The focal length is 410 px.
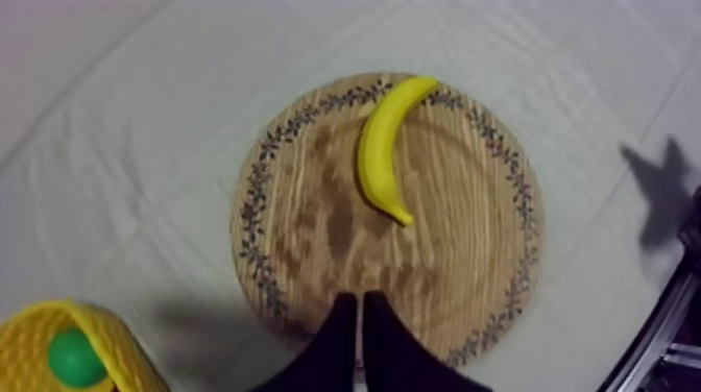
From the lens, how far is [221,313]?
38.8cm

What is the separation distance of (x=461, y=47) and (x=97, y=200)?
477 millimetres

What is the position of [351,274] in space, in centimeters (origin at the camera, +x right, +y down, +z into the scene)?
(0.1, 7.2, 38.3)

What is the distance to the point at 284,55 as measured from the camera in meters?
0.452

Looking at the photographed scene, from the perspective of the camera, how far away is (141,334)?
383 millimetres

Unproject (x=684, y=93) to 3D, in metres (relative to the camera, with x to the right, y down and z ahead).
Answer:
(0.503, -0.160, 0.435)

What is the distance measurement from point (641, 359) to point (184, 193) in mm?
565

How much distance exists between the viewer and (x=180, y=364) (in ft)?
1.235

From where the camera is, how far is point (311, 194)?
1.324 ft

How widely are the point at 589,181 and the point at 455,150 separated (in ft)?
0.561

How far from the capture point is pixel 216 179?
16.52 inches

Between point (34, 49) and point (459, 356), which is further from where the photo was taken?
point (34, 49)

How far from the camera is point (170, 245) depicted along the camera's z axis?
1.325 feet

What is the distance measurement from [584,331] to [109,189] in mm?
571

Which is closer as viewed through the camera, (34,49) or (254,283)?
(254,283)

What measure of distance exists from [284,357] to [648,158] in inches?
19.63

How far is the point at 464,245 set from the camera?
0.390 metres

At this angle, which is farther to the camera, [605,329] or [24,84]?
[24,84]

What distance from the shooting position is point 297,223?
0.396 meters

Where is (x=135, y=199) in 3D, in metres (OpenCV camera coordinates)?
(-0.247, 0.000, 0.416)

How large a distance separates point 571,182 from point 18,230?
70.7 cm
